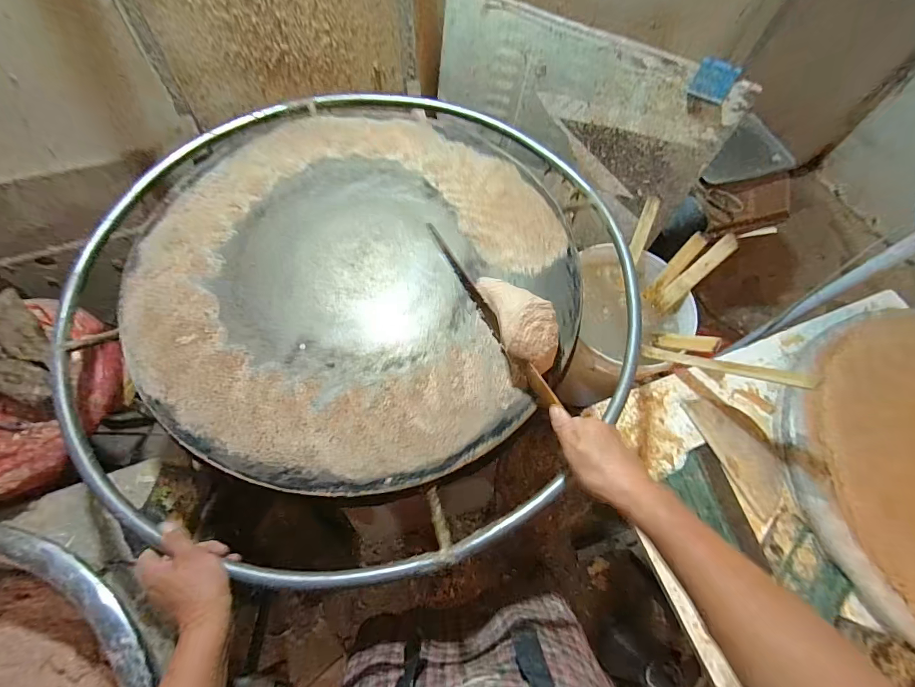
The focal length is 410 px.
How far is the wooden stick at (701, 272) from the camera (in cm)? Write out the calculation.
Edge pixels: (658, 308), (735, 235)
Real size ≈ 21.4 cm
Size in the image = √((735 - 658)² + (308 - 235)²) = 106 px
Distance from the camera = focal length × real size / size in the image = 410 × 21.4 / 106 = 82.8 cm
